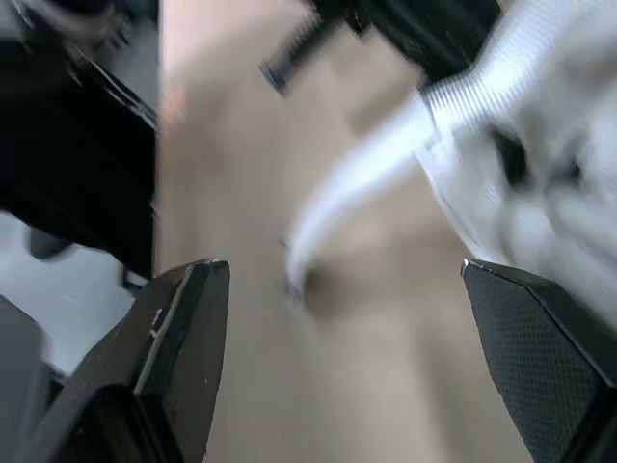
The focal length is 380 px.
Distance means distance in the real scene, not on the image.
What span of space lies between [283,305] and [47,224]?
2.527 feet

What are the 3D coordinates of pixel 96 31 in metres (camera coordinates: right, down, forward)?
(-0.142, -0.135, 0.250)

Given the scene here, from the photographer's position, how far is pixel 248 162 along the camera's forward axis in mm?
211

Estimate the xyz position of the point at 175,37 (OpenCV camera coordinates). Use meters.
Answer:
(-0.120, -0.176, 0.337)

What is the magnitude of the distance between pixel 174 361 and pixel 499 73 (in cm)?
9.3

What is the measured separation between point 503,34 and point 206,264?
88 mm

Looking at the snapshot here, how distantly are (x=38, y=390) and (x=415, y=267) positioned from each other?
218 mm

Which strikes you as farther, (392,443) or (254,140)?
(254,140)

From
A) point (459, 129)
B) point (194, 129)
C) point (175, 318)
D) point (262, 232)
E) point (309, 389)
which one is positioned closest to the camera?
point (175, 318)

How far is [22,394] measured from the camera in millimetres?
201

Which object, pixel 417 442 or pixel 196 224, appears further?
pixel 196 224

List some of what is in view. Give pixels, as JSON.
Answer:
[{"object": "loose strap", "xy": [358, 183]}]

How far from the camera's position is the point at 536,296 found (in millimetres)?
70

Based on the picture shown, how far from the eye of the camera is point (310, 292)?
0.154 m

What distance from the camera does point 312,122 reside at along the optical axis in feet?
0.661

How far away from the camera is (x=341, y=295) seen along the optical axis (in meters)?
0.148

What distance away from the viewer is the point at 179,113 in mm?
274

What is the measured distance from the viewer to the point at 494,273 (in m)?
0.085
